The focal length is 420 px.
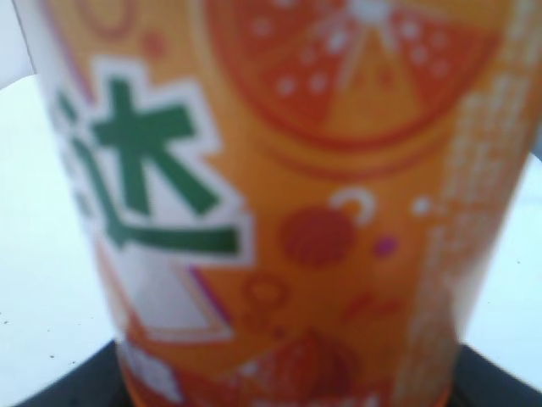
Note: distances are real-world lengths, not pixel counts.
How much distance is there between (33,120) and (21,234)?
22.9cm

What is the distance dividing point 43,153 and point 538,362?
1.342 ft

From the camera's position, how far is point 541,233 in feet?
0.880

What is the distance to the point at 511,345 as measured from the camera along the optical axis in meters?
0.198

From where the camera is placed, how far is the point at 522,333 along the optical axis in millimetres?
202

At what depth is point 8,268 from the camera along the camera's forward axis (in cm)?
25.9

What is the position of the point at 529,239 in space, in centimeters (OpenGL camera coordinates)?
(16.2, -3.1, -26.4)

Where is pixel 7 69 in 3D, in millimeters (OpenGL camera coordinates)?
(-383, 175, -609)

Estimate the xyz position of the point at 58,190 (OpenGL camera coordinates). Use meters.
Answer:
(-0.173, -0.001, -0.340)

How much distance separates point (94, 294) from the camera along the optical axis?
0.241 metres

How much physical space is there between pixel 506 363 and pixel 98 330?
0.199 m

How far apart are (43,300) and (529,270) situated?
27.7 cm

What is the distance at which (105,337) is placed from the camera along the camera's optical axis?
0.215 meters

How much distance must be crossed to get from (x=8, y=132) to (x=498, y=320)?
46.6cm

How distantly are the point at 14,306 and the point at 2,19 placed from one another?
1.704 feet

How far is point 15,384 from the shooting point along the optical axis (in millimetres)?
190

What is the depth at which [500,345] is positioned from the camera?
7.82 inches

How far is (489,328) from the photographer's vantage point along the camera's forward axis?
20.8cm
